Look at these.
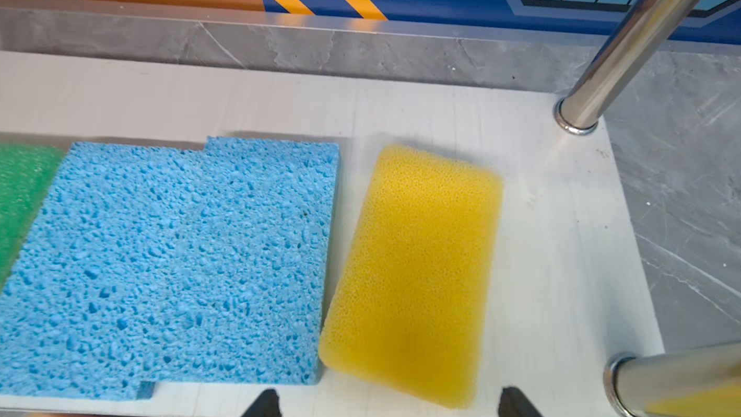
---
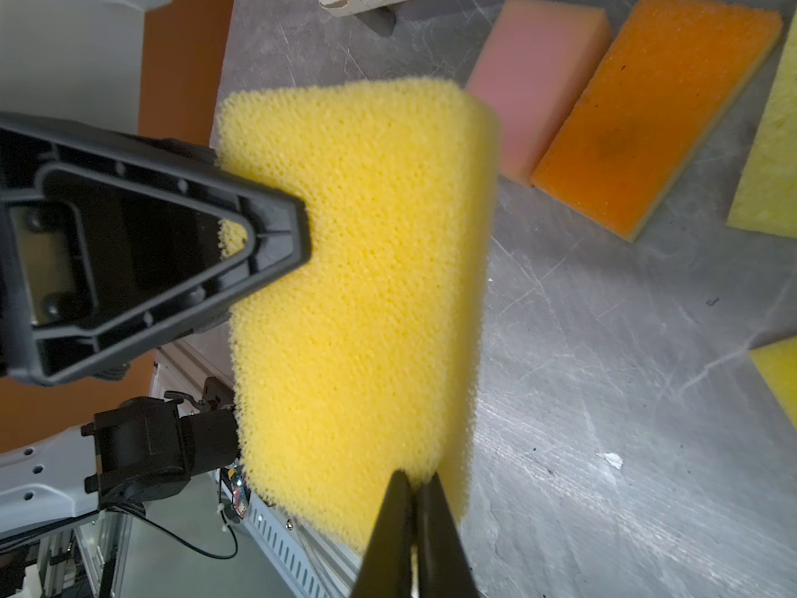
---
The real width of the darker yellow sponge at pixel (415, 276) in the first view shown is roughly 70 mm.
